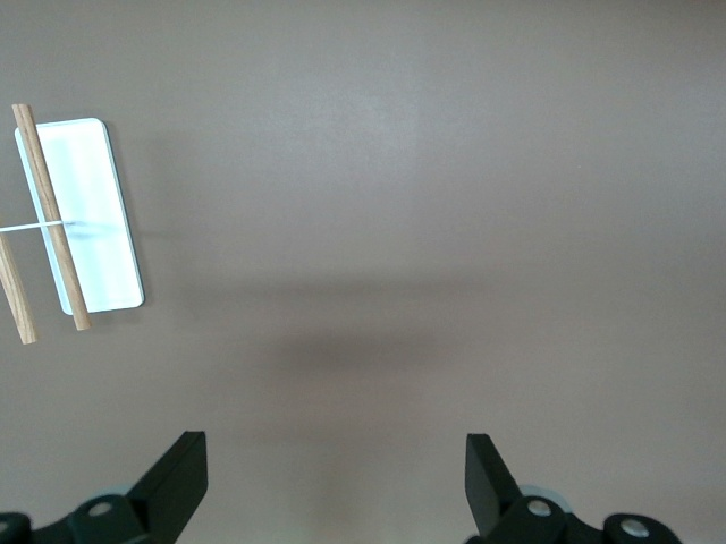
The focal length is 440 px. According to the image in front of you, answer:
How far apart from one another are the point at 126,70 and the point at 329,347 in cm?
42.7

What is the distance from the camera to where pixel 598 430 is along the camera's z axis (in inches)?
25.28

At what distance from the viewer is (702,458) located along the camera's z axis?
656 mm

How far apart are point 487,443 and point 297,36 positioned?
527 millimetres

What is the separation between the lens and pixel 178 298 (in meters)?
0.58

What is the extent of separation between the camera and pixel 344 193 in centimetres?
56.2

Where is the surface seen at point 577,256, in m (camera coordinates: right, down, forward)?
(0.284, -0.027, 0.588)

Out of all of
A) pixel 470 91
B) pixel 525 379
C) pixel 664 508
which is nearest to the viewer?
pixel 470 91

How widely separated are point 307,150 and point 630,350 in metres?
0.52

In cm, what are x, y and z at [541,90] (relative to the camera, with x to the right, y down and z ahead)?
(21.8, -23.3, 54.3)

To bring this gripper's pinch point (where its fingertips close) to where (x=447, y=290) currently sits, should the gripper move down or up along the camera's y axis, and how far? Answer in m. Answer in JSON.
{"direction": "up", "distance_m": 0.044}

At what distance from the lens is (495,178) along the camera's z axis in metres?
0.56

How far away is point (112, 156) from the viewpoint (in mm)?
544

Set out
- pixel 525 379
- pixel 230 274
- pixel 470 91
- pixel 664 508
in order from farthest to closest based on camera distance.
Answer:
1. pixel 664 508
2. pixel 525 379
3. pixel 230 274
4. pixel 470 91

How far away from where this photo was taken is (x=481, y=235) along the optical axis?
1.898 ft

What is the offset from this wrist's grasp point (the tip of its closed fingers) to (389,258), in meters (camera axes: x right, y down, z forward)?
(0.041, -0.086, 0.417)

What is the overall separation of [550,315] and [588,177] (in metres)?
0.19

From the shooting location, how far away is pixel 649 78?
0.54 metres

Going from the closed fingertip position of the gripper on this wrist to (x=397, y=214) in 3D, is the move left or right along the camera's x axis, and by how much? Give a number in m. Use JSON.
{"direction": "right", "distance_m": 0.050}

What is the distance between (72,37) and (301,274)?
0.39 m

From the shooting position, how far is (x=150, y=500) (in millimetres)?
114

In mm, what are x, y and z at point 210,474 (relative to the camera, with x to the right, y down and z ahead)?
(-228, 289, 638)

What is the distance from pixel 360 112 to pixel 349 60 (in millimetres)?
61

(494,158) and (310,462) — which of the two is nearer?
(494,158)

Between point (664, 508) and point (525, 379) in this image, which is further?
point (664, 508)

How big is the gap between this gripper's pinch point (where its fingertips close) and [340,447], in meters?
0.51
